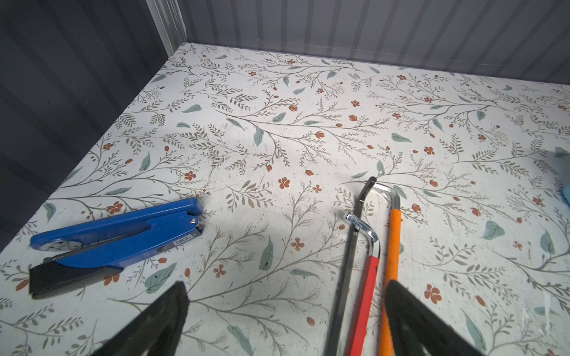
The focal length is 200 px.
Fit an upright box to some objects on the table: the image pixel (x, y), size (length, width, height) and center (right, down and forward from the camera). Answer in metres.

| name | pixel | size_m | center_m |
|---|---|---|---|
| blue stapler | [99, 249] | [0.151, 0.052, 0.034] | [-0.162, 0.065, 0.206] |

